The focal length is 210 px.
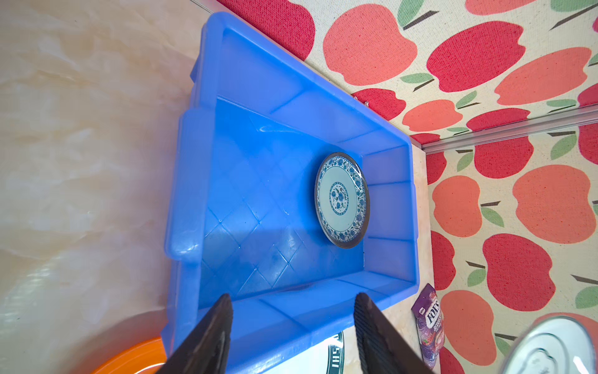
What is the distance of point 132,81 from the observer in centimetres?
19.5

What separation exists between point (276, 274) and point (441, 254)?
69.3 cm

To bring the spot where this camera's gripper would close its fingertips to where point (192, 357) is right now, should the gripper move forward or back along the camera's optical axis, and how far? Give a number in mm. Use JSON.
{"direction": "back", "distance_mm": 34}

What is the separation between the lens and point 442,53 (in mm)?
375

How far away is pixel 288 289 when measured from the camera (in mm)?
274

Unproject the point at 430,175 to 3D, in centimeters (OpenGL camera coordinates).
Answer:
(49.6, 2.4, -76.1)

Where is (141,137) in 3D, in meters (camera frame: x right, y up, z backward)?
(-0.143, 0.039, -0.195)

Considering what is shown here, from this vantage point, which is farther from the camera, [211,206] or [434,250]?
[434,250]

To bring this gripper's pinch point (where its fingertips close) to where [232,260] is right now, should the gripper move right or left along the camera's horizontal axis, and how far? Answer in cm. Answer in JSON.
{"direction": "left", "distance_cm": 6.7}

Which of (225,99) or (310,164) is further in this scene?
(310,164)

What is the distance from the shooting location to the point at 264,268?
0.254m

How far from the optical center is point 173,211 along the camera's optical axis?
122 mm

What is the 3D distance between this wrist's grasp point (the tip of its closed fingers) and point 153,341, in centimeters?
15.3

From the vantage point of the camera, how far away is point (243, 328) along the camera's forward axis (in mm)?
179

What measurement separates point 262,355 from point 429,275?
0.667 meters

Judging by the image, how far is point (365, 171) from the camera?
41.3 centimetres

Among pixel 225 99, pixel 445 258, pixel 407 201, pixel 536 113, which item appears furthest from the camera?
pixel 445 258

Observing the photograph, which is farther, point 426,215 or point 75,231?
point 426,215

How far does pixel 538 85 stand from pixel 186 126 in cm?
69.4

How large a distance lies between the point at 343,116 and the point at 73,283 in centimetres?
29.9

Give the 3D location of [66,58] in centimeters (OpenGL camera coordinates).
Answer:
(-18.3, 9.3, -16.7)

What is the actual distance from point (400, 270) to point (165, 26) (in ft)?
1.441

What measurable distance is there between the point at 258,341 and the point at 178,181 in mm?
128

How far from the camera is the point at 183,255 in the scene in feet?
0.394

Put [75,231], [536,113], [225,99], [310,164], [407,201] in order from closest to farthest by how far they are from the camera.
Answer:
[75,231] < [225,99] < [310,164] < [407,201] < [536,113]

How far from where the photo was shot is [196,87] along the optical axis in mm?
145

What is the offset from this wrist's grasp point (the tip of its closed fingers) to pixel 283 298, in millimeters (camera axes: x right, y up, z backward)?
(-12, -74, -146)
